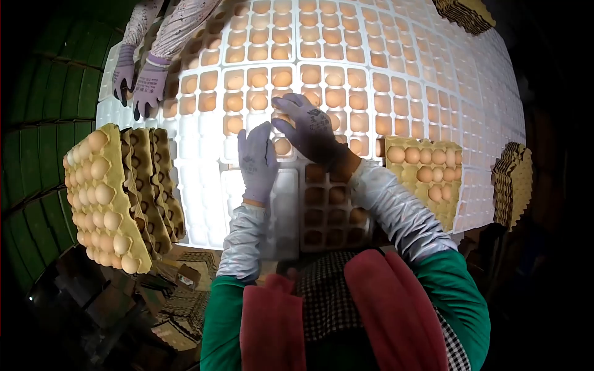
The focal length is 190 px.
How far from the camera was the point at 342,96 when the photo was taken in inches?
17.24

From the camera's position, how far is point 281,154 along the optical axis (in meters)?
0.459

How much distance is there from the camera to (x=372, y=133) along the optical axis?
42.1cm

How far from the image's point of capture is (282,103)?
12.50 inches

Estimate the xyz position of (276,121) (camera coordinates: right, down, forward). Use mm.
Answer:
(-23, -112, 338)

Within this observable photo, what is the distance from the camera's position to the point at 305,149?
31.8 cm

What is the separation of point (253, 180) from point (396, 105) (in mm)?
407

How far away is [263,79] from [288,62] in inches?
3.07

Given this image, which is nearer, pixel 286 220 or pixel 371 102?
pixel 371 102

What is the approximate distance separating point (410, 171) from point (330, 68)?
0.331 meters

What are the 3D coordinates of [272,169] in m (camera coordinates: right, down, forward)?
(-0.034, -0.027, 0.404)

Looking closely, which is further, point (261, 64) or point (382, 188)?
point (261, 64)

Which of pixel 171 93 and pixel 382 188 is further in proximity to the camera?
pixel 171 93

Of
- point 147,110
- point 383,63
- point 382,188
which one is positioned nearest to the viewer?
point 382,188

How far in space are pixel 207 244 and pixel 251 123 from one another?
0.343m

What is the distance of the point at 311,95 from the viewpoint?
0.438 meters

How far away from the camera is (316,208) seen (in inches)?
18.27

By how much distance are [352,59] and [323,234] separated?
1.516 feet

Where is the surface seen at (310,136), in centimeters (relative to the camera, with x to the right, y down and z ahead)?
(3.6, -7.5, 30.3)

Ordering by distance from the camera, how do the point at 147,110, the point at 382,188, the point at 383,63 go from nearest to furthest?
the point at 382,188, the point at 147,110, the point at 383,63

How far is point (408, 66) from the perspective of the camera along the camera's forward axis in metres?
0.381

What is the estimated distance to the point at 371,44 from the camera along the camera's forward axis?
372 millimetres

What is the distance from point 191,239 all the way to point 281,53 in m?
0.557
